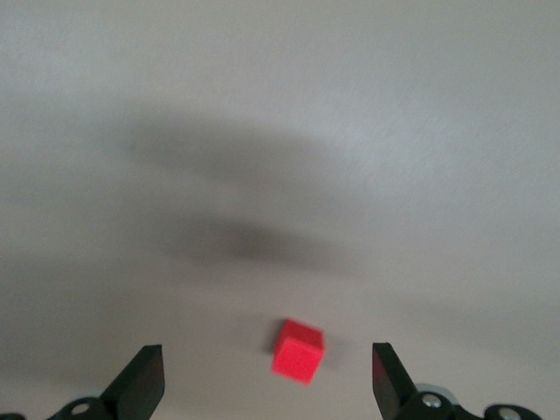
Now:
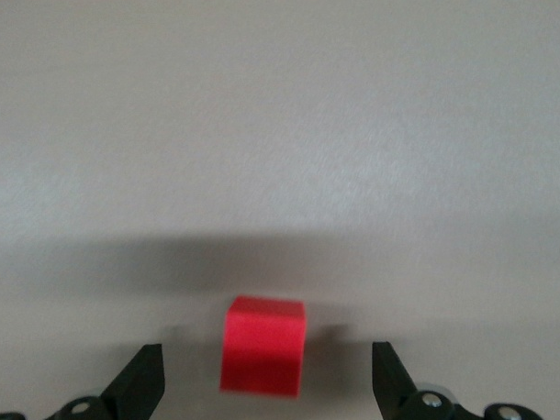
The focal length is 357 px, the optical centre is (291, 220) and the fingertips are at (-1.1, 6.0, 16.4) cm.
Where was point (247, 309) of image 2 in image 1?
[293, 335]
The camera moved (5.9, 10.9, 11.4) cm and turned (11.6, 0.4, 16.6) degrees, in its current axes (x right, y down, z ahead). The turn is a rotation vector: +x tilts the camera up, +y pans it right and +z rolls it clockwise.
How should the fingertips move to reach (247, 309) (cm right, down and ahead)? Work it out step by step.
In image 1: (293, 335)
Lens distortion: small
Without the rotation = (293, 335) rotated by (-11.6, -0.4, -16.6) degrees = (337, 415)
Parallax in y = 415 - 309 = 106 px
Pixels from centre = 415 - 220 = 195 px
Depth = (focal length × move down - pixels from centre × move ahead) / parallax = (357 × 10.9 - 195 × 11.4) / 106 = (3891.3 - 2223) / 106 = 1668.3 / 106 = 15.7 cm
Right of the camera = (x - centre x) × depth / focal length = (247 - 291) × 15.7 / 357 = -1.9 cm
Down from the camera = (y - centre y) × depth / focal length = (309 - 220) × 15.7 / 357 = 3.9 cm
From the fingertips = (right, down, depth) - fingertips = (-1.9, 3.9, 15.7) - (-1.1, 6.0, 16.4) = (-0.8, -2.1, -0.7) cm
Between the fingers? no
